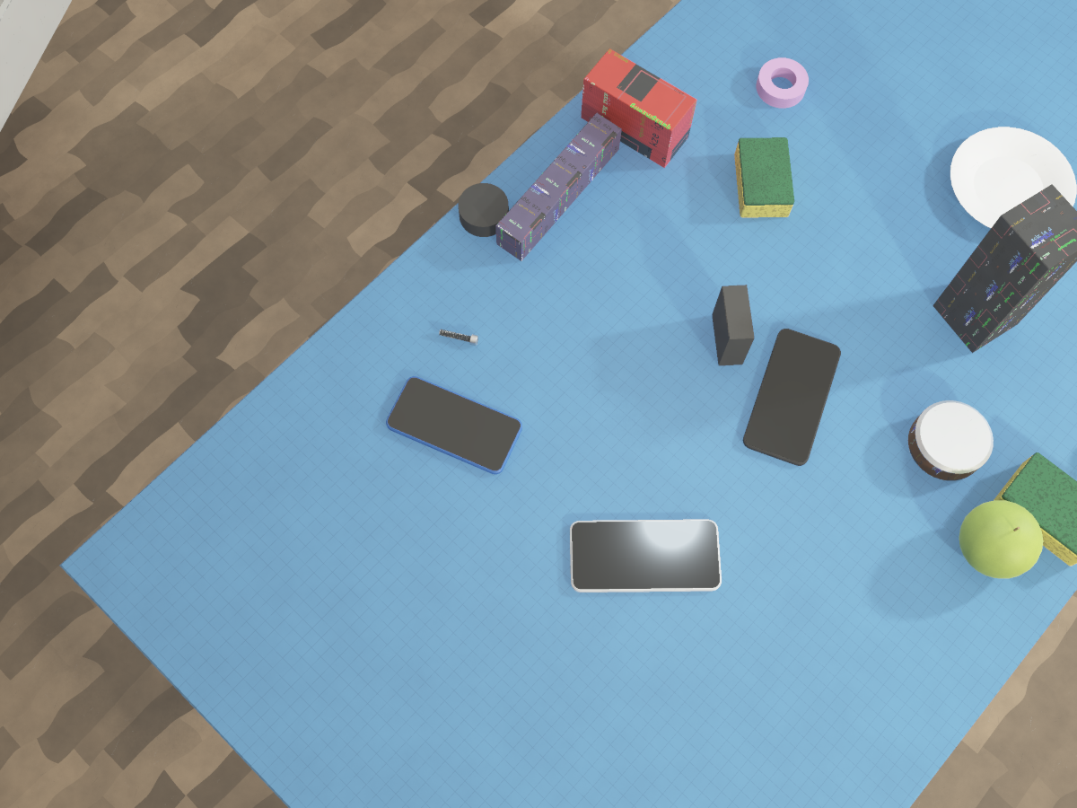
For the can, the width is 0.09 meters.
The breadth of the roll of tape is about 0.06 meters.
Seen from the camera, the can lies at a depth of 1.26 meters.
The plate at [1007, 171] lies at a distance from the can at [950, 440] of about 0.38 meters.
